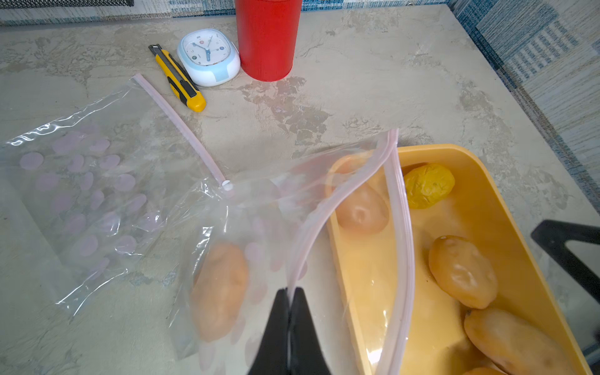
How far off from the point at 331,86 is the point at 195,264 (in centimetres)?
37.9

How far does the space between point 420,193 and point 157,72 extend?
483mm

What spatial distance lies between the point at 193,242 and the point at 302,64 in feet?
1.221

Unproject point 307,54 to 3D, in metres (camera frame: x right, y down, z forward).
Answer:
(0.036, -0.255, 0.445)

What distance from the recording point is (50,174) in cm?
29.5

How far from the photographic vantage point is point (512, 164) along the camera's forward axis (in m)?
0.410

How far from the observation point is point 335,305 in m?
0.281

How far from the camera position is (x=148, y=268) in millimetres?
270

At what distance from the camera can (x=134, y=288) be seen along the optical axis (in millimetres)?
261

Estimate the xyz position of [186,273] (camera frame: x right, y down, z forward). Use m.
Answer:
(-0.135, 0.112, 0.274)

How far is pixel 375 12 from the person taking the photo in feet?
1.746

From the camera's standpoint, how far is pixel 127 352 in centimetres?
23.9

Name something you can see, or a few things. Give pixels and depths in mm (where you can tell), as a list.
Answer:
- open zipper bag [260,224]
- yellow tray [480,169]: 306 mm

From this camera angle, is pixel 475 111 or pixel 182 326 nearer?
pixel 182 326

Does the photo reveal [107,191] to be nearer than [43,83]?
Yes

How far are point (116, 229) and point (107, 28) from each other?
382 mm

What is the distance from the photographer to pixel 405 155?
30.8 cm

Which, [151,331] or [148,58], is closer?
[151,331]
